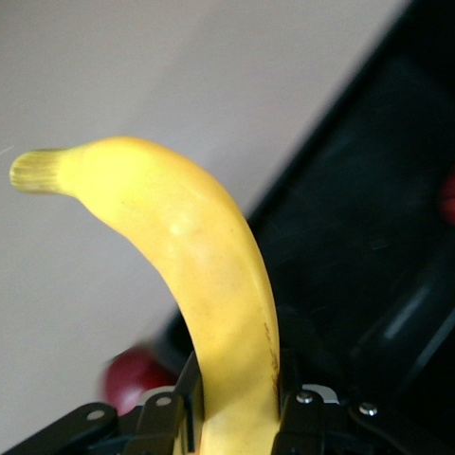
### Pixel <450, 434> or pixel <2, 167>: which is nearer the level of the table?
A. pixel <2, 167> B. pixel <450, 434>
A. pixel <2, 167>

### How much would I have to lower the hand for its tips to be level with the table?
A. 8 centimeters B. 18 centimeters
B. 18 centimeters

